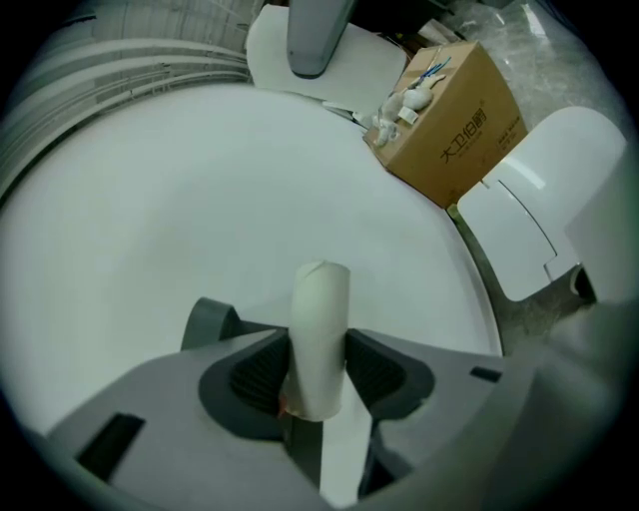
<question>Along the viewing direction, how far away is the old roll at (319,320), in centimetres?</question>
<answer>10.4</answer>
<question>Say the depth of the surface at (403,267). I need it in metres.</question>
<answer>0.317</answer>
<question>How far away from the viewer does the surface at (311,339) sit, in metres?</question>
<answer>0.101</answer>
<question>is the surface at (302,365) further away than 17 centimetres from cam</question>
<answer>no</answer>
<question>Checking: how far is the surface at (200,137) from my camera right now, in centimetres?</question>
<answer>28.7</answer>
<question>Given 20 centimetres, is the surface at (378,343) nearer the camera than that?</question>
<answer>yes</answer>
